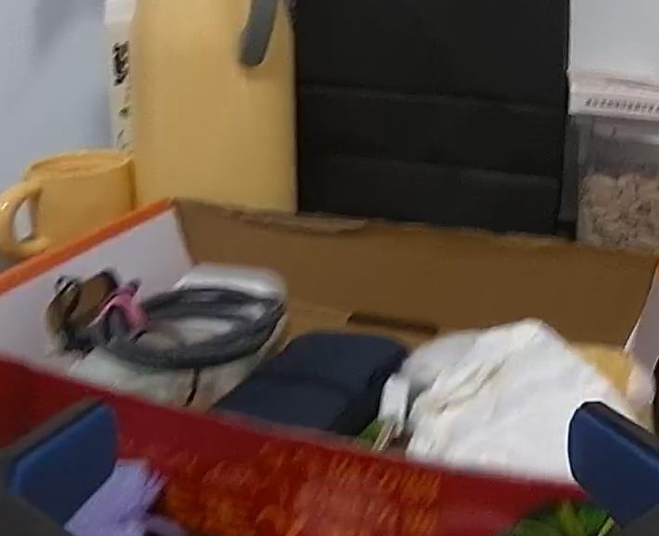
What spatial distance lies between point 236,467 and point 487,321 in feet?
0.779

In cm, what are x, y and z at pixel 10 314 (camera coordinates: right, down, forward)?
(-16.4, 2.5, 33.2)

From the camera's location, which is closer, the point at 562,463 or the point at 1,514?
the point at 1,514

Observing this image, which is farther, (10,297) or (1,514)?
(10,297)

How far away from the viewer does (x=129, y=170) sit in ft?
1.881

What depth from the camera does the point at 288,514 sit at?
0.751ft

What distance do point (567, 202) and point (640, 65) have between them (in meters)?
0.168

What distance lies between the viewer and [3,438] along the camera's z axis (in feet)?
0.914

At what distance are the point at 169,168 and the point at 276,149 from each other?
0.289 feet

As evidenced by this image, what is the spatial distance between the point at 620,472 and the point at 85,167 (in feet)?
1.940

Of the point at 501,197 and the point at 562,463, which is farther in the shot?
the point at 501,197

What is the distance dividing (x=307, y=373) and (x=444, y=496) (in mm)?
127

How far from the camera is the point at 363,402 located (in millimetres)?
303

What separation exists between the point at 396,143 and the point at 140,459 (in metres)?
0.438

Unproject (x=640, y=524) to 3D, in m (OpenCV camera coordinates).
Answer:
(0.035, 0.030, 0.070)

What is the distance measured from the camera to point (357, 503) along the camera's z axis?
21.5cm

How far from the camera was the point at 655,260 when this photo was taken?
1.219 ft

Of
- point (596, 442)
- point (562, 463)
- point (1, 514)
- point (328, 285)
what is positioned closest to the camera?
point (1, 514)

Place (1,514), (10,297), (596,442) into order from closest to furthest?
1. (1,514)
2. (596,442)
3. (10,297)

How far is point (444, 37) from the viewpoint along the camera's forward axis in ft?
1.896

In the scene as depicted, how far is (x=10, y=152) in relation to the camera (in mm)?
956

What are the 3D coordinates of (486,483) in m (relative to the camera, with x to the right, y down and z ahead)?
(0.046, 0.064, 0.195)

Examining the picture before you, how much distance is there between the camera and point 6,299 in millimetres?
330
